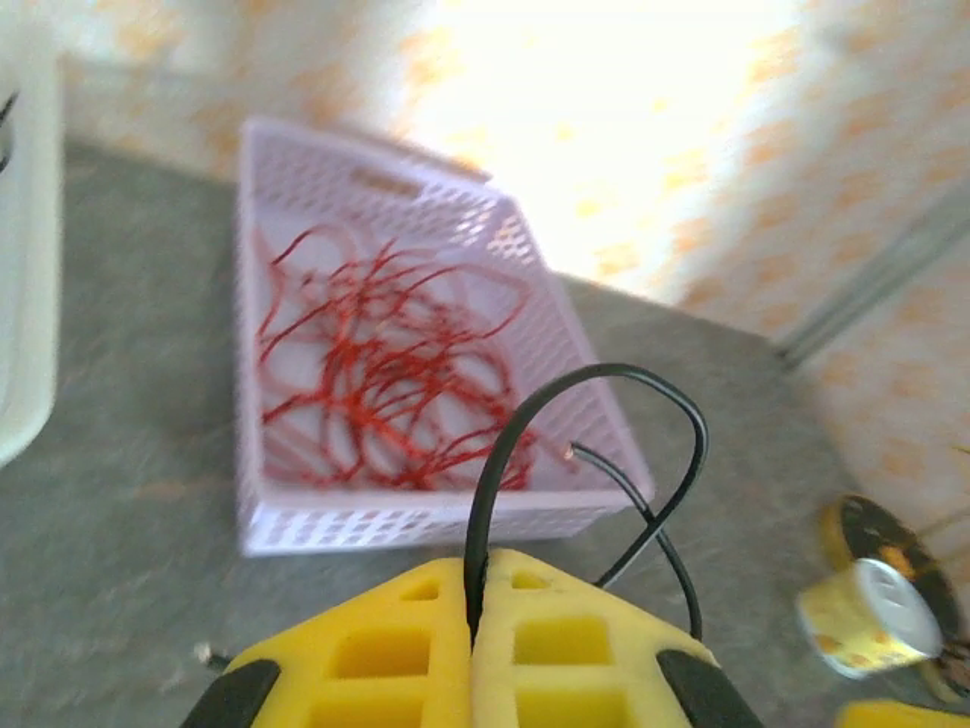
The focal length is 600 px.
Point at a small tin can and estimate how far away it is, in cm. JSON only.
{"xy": [867, 621], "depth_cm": 45.2}
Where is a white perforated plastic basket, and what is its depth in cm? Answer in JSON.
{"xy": [305, 178], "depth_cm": 50.4}
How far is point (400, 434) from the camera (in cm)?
42.3
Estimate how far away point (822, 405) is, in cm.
81.9
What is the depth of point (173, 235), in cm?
46.0
